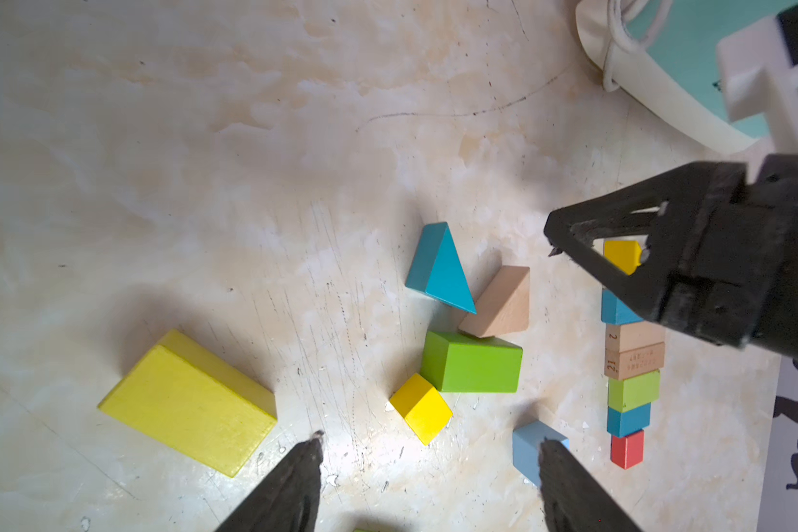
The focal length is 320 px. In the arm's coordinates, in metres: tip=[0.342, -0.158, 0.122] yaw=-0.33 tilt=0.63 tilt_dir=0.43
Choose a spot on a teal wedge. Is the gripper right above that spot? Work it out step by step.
Teal wedge: pixel (439, 271)
Going straight down, the gripper lands at: (338, 361)
Gap right in the picture ≈ 0.051 m
Gap up in the picture ≈ 0.049 m
Picture right, in the arm's axes = (cos(yaw), sin(yaw)) = (cos(-0.33), sin(-0.33)) = (0.946, -0.324)
Picture up, in the arm's axes = (-sin(yaw), cos(yaw)) = (0.324, 0.946)
Move = gap right × picture right + gap up × picture up = 0.051 × (0.946, -0.324) + 0.049 × (0.324, 0.946) = (0.064, 0.030) m
Target = tip + move = (0.342, -0.158) + (0.064, 0.030) = (0.406, -0.128) m
Length of the move = √(0.064² + 0.030²) = 0.071 m
Lined up (within 0.02 m)? 0.071 ≥ 0.02, so no
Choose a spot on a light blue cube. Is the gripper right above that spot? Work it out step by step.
Light blue cube: pixel (529, 447)
Going straight down, the gripper lands at: (338, 361)
Gap right in the picture ≈ 0.137 m
Gap up in the picture ≈ -0.077 m
Picture right, in the arm's axes = (cos(yaw), sin(yaw)) = (cos(-0.33), sin(-0.33)) = (0.946, -0.324)
Picture up, in the arm's axes = (-sin(yaw), cos(yaw)) = (0.324, 0.946)
Move = gap right × picture right + gap up × picture up = 0.137 × (0.946, -0.324) + (-0.077) × (0.324, 0.946) = (0.105, -0.117) m
Target = tip + move = (0.342, -0.158) + (0.105, -0.117) = (0.447, -0.275) m
Length of the move = √(0.105² + (-0.117)²) = 0.157 m
Lined up (within 0.02 m)? 0.157 ≥ 0.02, so no
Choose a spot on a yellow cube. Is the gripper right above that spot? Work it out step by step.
Yellow cube: pixel (421, 409)
Going straight down, the gripper lands at: (338, 361)
Gap right in the picture ≈ 0.042 m
Gap up in the picture ≈ -0.027 m
Picture right, in the arm's axes = (cos(yaw), sin(yaw)) = (cos(-0.33), sin(-0.33)) = (0.946, -0.324)
Picture up, in the arm's axes = (-sin(yaw), cos(yaw)) = (0.324, 0.946)
Move = gap right × picture right + gap up × picture up = 0.042 × (0.946, -0.324) + (-0.027) × (0.324, 0.946) = (0.031, -0.039) m
Target = tip + move = (0.342, -0.158) + (0.031, -0.039) = (0.373, -0.197) m
Length of the move = √(0.031² + (-0.039)²) = 0.050 m
Lined up (within 0.02 m)? 0.050 ≥ 0.02, so no
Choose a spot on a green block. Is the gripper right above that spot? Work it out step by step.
Green block: pixel (470, 360)
Going straight down, the gripper lands at: (338, 361)
Gap right in the picture ≈ 0.074 m
Gap up in the picture ≈ -0.002 m
Picture right, in the arm's axes = (cos(yaw), sin(yaw)) = (cos(-0.33), sin(-0.33)) = (0.946, -0.324)
Picture up, in the arm's axes = (-sin(yaw), cos(yaw)) = (0.324, 0.946)
Move = gap right × picture right + gap up × picture up = 0.074 × (0.946, -0.324) + (-0.002) × (0.324, 0.946) = (0.069, -0.026) m
Target = tip + move = (0.342, -0.158) + (0.069, -0.026) = (0.411, -0.184) m
Length of the move = √(0.069² + (-0.026)²) = 0.074 m
Lined up (within 0.02 m)? 0.074 ≥ 0.02, so no
